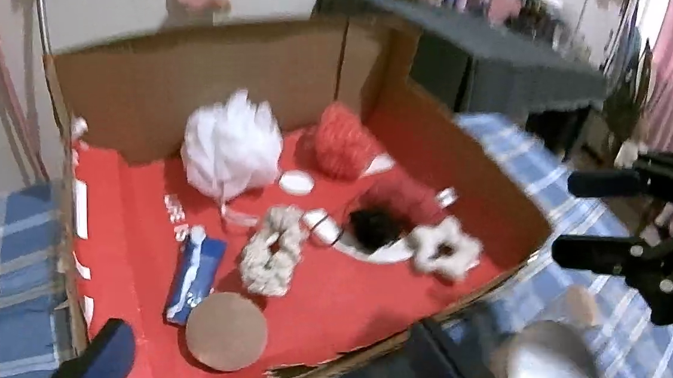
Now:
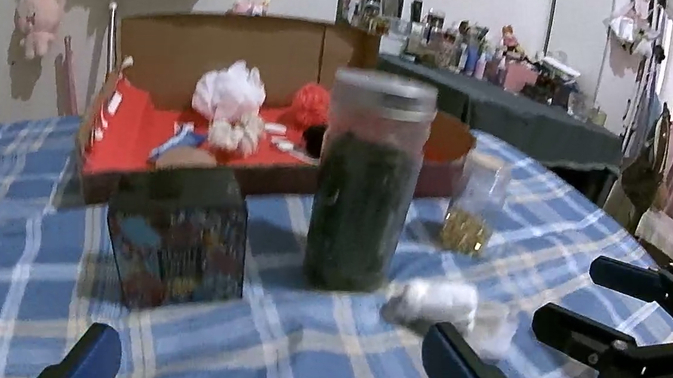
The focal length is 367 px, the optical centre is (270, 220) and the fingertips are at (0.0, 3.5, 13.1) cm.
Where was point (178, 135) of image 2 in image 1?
[191, 256]
